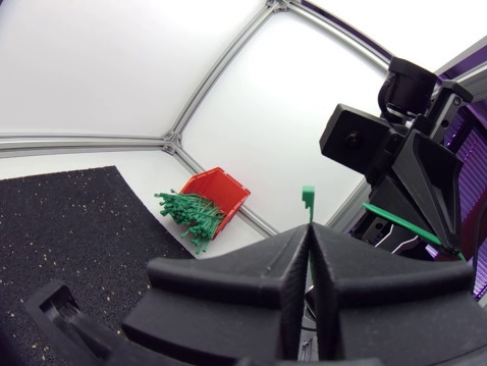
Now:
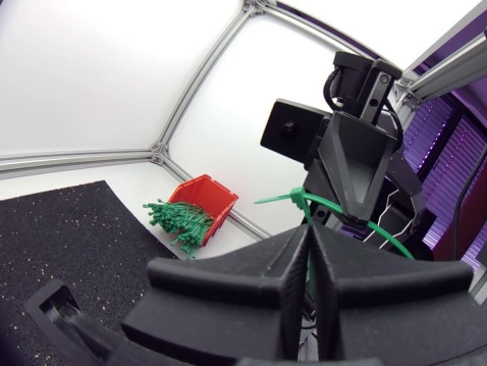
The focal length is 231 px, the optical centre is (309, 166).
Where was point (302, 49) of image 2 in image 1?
[324, 49]
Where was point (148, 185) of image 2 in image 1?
[159, 173]
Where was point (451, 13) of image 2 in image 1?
[478, 28]
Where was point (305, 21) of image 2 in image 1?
[328, 21]
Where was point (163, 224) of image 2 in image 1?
[174, 215]
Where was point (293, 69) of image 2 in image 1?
[315, 69]
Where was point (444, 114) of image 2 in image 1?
[455, 124]
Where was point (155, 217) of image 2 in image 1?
[166, 207]
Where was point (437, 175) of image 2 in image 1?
hidden
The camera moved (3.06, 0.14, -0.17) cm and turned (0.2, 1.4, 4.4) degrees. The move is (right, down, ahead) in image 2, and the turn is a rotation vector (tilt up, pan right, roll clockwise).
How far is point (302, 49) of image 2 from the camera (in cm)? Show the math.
Same point in image 1: (324, 49)
Lens distortion: too large to triangulate
Depth by eye ≈ 79.2 cm
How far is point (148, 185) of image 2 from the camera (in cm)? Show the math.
Same point in image 1: (159, 173)
Lens distortion: too large to triangulate
Depth by eye ≈ 63.3 cm
